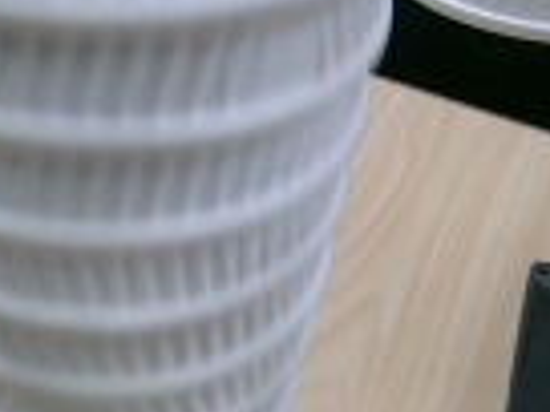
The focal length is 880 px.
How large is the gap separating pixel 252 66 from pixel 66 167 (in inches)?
0.92

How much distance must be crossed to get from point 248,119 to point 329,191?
0.03 m

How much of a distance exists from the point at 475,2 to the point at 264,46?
11.8 centimetres

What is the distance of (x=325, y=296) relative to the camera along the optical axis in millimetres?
424

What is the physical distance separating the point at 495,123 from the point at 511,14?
1.238 ft

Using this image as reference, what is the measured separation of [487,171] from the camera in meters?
0.53

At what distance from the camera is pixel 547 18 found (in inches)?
7.87

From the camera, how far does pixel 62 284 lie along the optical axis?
11.1 cm

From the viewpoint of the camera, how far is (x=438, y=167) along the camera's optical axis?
1.714ft

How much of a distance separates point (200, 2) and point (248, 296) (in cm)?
5.0

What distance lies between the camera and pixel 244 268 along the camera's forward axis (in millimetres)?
120

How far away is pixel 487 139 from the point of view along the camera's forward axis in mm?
555

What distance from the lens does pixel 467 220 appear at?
0.49 metres

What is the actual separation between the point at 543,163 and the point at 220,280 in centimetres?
45.4

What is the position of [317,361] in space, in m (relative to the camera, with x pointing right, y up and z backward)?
(0.017, -0.068, -0.390)

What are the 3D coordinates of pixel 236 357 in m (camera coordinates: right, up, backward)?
(-0.006, -0.023, -0.133)

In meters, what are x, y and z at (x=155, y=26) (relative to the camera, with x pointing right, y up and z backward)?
(-0.012, 0.018, -0.088)

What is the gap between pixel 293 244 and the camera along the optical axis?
0.12 metres
